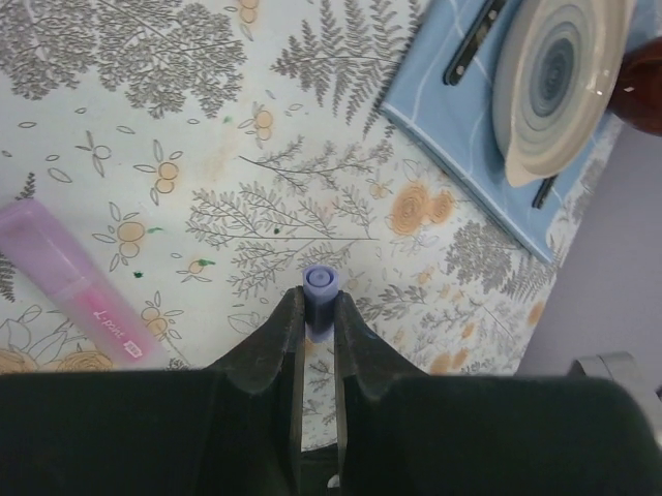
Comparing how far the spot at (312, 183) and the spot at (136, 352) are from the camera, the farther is the spot at (312, 183).
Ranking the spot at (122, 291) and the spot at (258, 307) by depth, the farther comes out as the spot at (258, 307).
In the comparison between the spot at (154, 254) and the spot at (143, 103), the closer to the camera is the spot at (143, 103).
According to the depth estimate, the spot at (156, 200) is 8.3 in from the camera.
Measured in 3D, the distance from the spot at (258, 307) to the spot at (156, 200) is 4.0 in.
